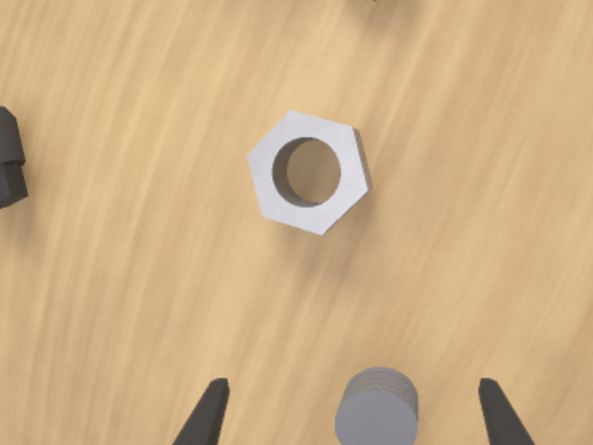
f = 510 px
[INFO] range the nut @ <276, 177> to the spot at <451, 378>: 0.087 m
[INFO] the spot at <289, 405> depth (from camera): 0.173 m
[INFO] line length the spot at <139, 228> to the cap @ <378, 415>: 0.105 m
